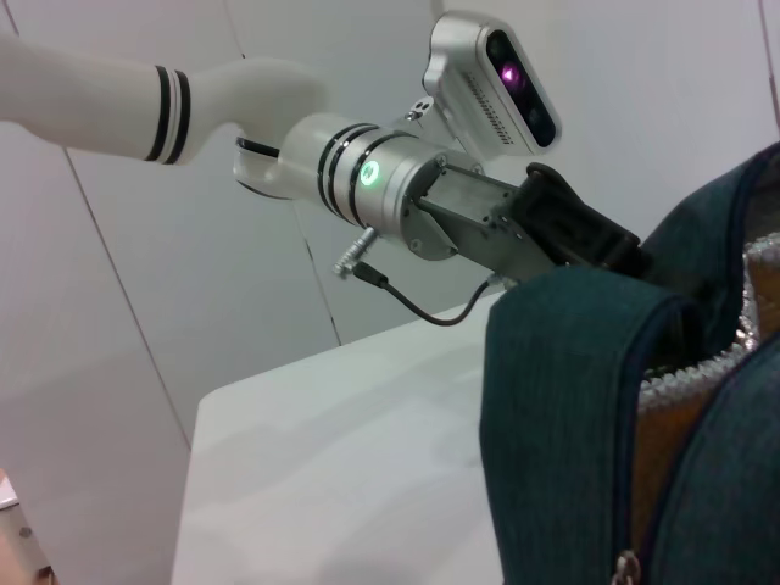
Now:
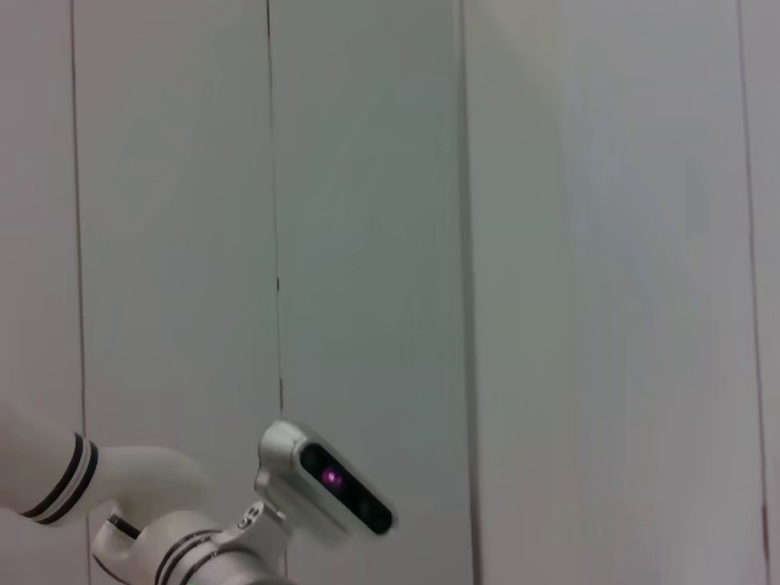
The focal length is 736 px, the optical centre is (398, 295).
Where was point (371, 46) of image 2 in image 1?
out of view
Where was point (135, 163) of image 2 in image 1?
out of view
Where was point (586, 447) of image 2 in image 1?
[588, 98]
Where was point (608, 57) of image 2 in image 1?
out of view
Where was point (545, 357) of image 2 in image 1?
[530, 26]
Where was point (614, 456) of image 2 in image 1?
[616, 92]
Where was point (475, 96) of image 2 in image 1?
out of view
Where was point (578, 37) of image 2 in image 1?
out of view
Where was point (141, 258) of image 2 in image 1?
[94, 51]
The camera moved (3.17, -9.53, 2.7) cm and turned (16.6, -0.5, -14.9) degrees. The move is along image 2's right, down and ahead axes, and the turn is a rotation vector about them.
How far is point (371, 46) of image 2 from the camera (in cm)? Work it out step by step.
Match in image 1: out of view, so can't triangulate
Depth by eye: about 144.4 cm
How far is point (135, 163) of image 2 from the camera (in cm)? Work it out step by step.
Match in image 1: out of view, so can't triangulate
Depth by eye: about 142.8 cm
